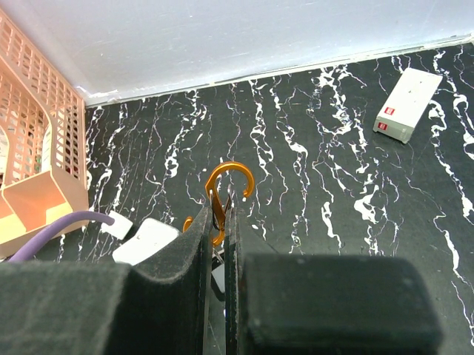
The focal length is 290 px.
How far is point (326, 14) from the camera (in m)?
0.496
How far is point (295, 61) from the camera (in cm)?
56.1
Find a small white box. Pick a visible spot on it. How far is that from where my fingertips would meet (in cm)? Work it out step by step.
Where the fingertips would meet: at (221, 213), depth ≈ 14.9 cm
Small white box: at (398, 116), depth ≈ 42.0 cm
Ahead = object depth - fingertip depth = 42.0 - 14.9 = 27.1 cm
Right of the fingertips ≈ 24.2 cm
Down from the fingertips ≈ -10.9 cm
Distance = √(ahead² + right² + down²) = √(27.1² + 24.2² + (-10.9)²) = 37.9 cm
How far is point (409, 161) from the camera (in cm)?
42.1
